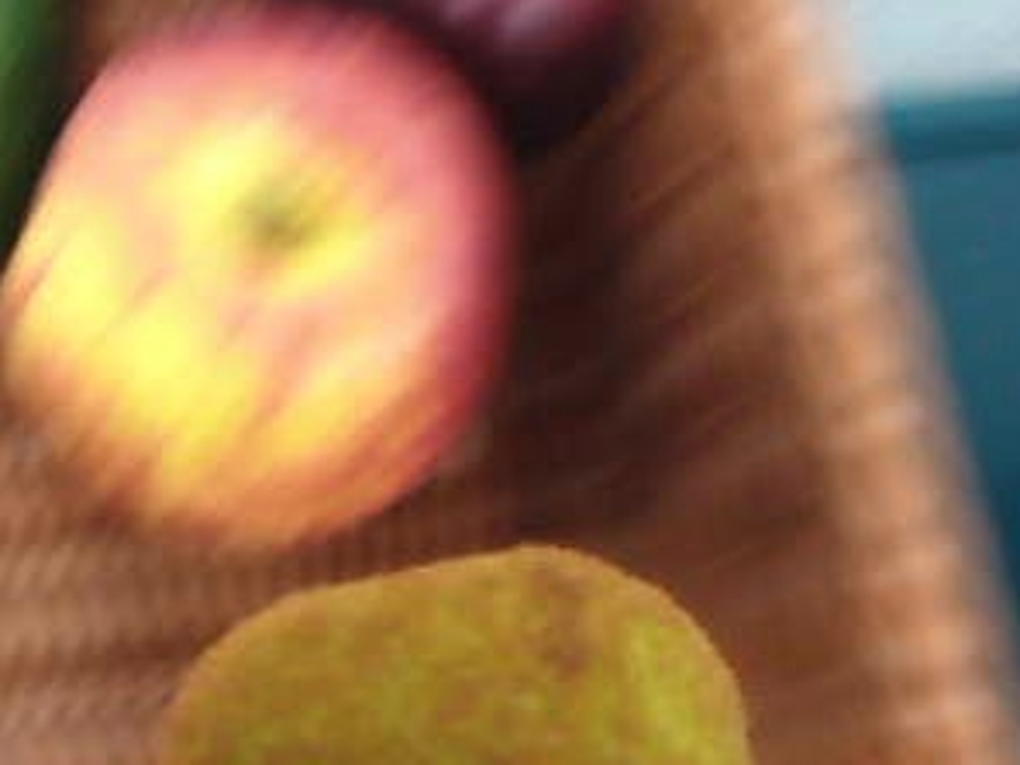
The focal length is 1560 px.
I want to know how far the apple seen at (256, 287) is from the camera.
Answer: about 20.2 cm
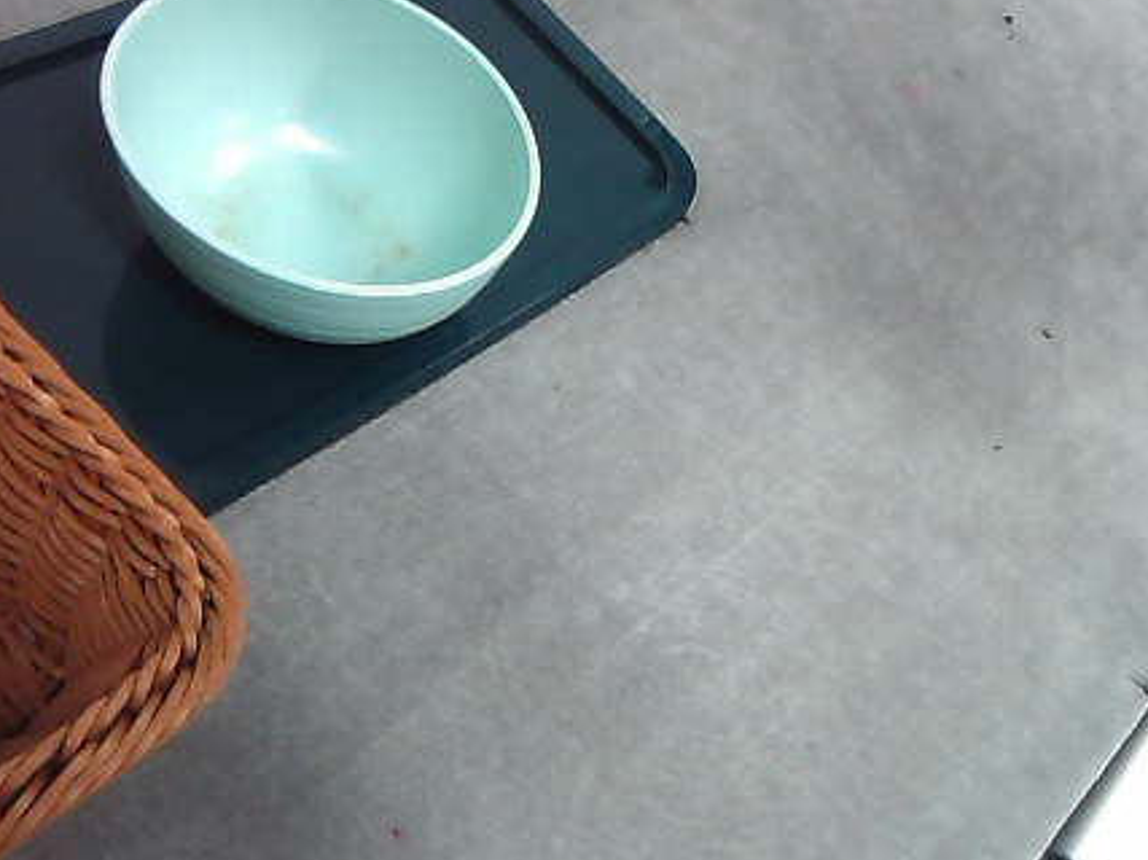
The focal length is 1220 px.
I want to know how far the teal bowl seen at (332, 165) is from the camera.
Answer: about 40.9 cm
